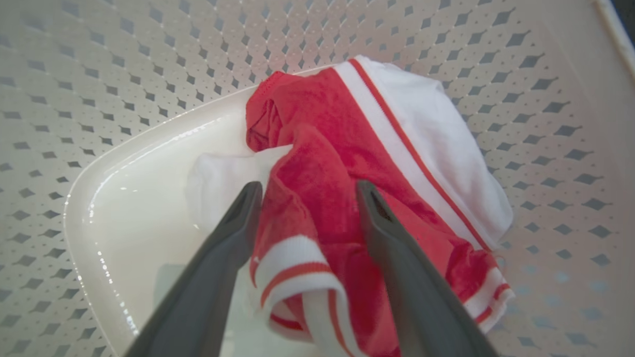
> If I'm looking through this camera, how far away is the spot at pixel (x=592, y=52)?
It's roughly 3.5 in from the lens.
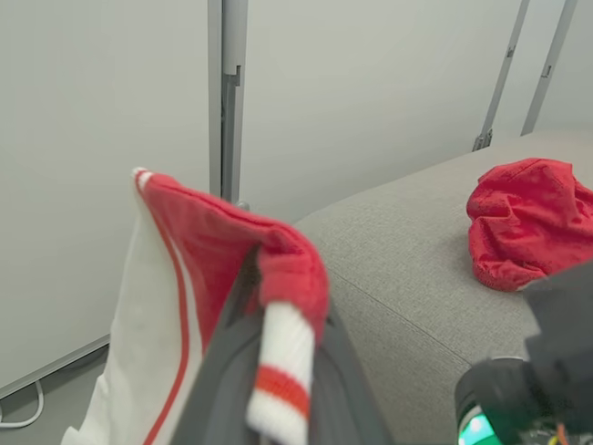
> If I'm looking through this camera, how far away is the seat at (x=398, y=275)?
It's roughly 20.2 in from the lens.
